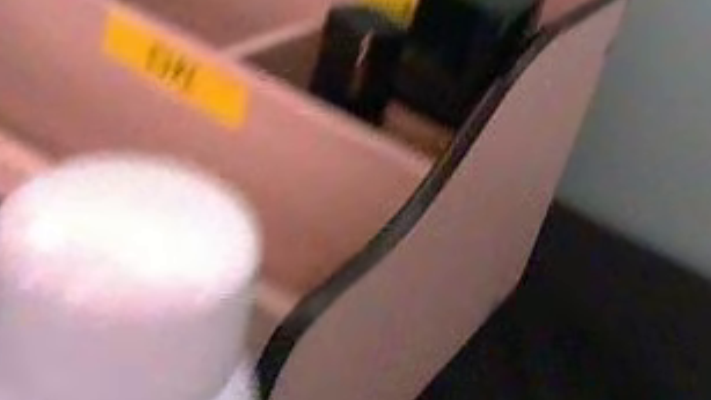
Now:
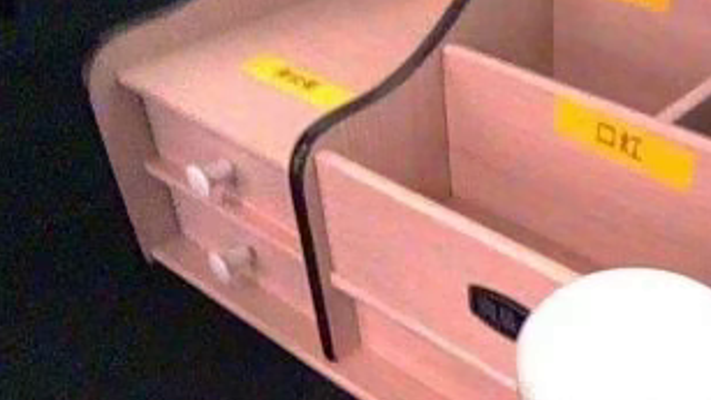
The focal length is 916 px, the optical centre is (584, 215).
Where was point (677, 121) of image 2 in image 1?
[242, 58]
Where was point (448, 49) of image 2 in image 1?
out of view
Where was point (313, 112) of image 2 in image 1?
out of view
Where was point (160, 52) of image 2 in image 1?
out of view
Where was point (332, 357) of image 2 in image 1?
out of view
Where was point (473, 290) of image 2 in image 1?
out of view
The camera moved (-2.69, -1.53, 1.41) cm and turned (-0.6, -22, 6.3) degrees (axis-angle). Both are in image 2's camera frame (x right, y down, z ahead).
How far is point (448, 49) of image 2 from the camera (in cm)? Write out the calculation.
In image 1: out of view, so can't triangulate
Estimated depth ≈ 30.1 cm
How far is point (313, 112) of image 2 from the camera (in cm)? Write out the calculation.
In image 1: out of view, so can't triangulate
Estimated depth ≈ 30.9 cm
